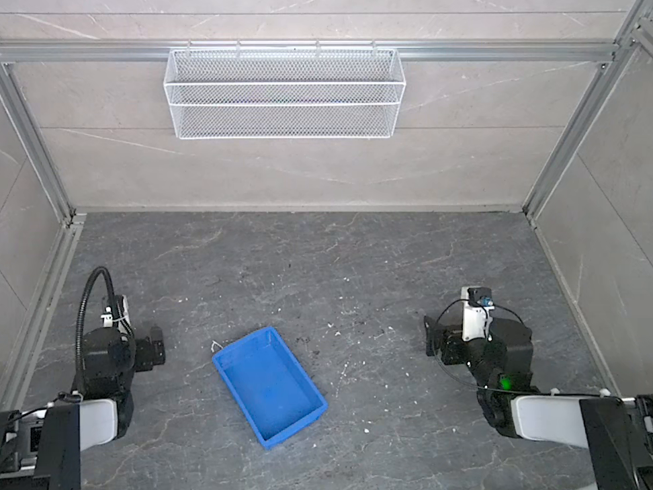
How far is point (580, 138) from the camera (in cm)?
107.7
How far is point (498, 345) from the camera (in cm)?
73.1
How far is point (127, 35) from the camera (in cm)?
92.7
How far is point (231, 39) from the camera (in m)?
0.93
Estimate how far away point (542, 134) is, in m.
1.11
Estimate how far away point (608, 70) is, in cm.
95.8
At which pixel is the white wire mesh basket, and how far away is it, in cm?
(238, 89), 92.8 cm
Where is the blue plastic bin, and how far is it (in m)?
(261, 373), 0.941 m
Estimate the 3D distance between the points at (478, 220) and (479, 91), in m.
0.33
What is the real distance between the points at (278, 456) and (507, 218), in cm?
82.2
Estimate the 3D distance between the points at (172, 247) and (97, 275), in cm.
45.4
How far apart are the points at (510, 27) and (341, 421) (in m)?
0.80
